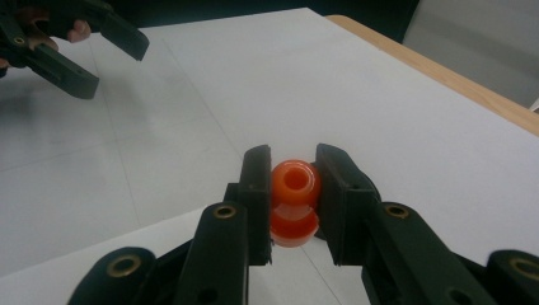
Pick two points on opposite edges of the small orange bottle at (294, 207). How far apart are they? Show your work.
True size ≈ 3.1 cm
Endpoints: (293, 246), (296, 161)
Apparent size = √((296 − 293)² + (246 − 161)²) = 85 px
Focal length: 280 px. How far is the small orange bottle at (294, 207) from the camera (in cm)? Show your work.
Depth = focal length × true size ÷ apparent size = 280 × 3.1 ÷ 85 = 10.2 cm
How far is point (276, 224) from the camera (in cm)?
9.7
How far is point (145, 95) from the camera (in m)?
0.299
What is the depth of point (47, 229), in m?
0.185
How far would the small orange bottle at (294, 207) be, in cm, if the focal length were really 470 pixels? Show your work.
Depth = focal length × true size ÷ apparent size = 470 × 3.1 ÷ 85 = 17.1 cm
